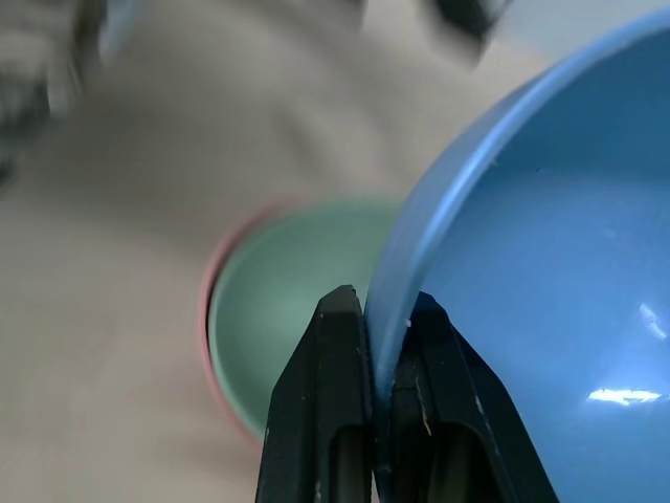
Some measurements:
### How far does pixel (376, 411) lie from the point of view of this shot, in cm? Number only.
6.5

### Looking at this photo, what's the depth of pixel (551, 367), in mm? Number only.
132

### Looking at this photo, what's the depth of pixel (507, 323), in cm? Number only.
12.6

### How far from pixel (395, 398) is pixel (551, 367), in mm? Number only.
94

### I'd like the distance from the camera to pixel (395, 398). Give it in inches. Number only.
2.5

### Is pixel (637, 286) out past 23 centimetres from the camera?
nope

